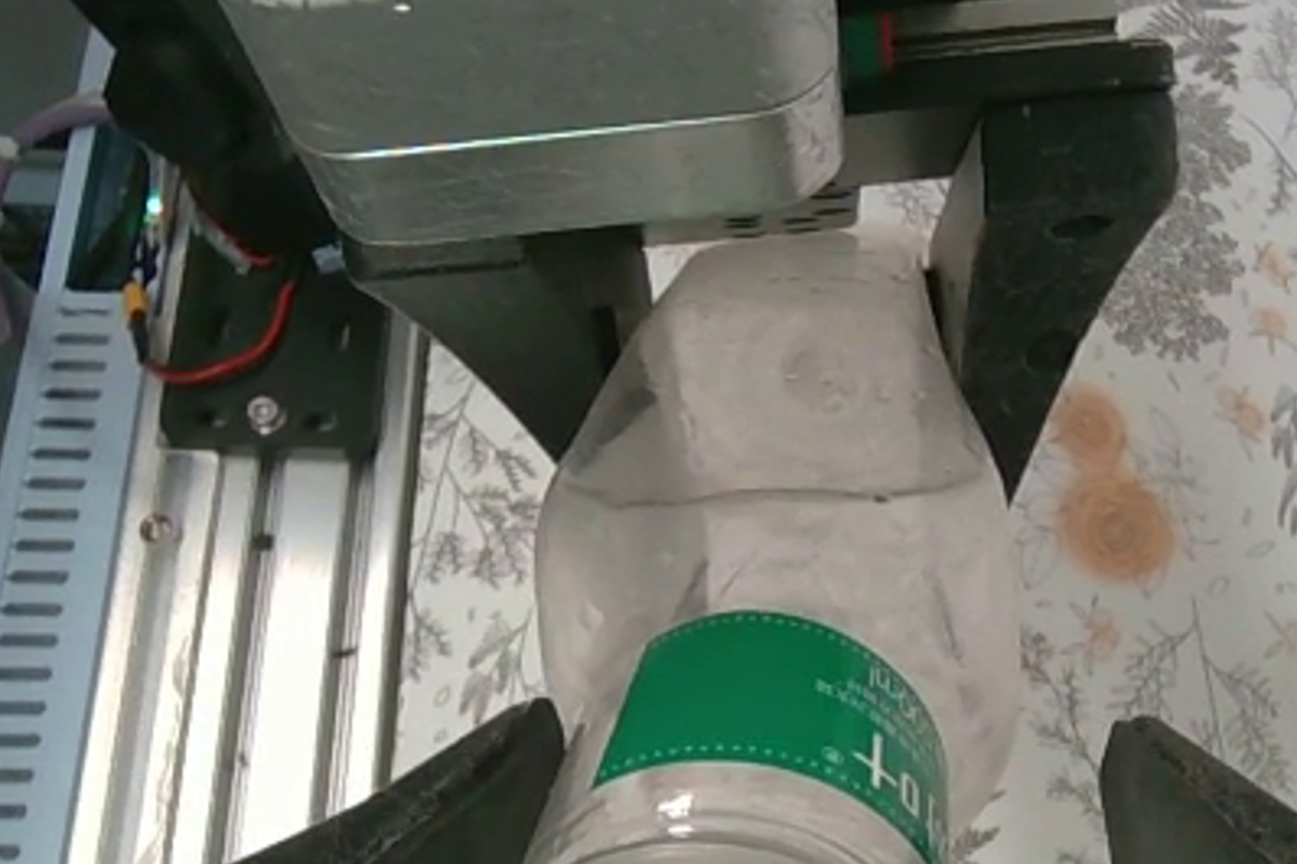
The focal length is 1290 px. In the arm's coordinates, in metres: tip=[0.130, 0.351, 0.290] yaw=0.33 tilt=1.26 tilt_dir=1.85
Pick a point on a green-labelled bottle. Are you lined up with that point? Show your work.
Green-labelled bottle: at (773, 500)
Where the gripper would land, going straight down: (828, 740)
Gap right in the image ≈ -0.008 m
Gap up in the image ≈ 0.025 m
Image right, in the arm's axes = (cos(yaw), sin(yaw)) = (cos(0.33), sin(0.33)) = (0.946, 0.324)
Image up, in the arm's axes = (-sin(yaw), cos(yaw)) = (-0.324, 0.946)
Move = gap right × image right + gap up × image up = -0.008 × (0.946, 0.324) + 0.025 × (-0.324, 0.946) = (-0.016, 0.021) m
New position = tip + move = (0.130, 0.351) + (-0.016, 0.021) = (0.114, 0.372) m
Distance to move = √((-0.016)² + 0.021²) = 0.026 m
Lined up (within 0.02 m)? 0.026 ≥ 0.02, so no
